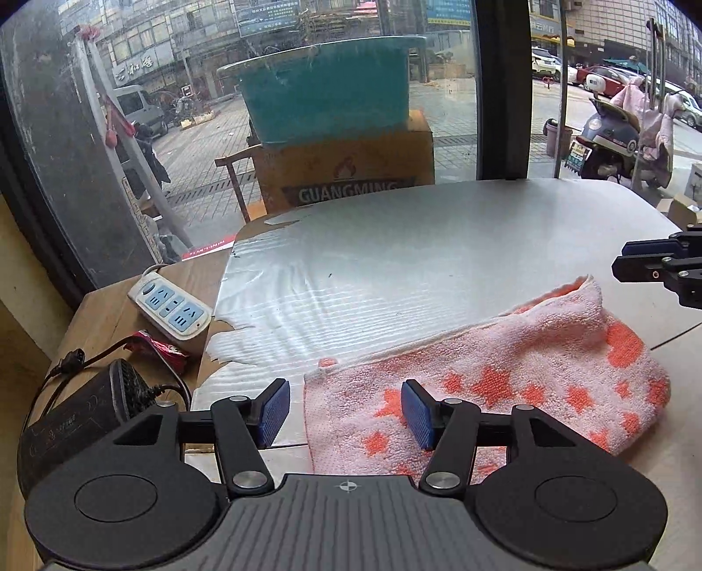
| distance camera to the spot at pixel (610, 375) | 17 cm |
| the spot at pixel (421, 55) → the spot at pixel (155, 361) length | 52 cm |
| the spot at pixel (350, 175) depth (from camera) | 54 cm |
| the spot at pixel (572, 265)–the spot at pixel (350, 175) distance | 39 cm |
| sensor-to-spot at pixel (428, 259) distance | 30 cm |
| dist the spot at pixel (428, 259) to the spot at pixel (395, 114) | 30 cm |
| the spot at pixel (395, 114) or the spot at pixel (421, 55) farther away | the spot at pixel (395, 114) |
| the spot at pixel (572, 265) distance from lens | 27 cm |
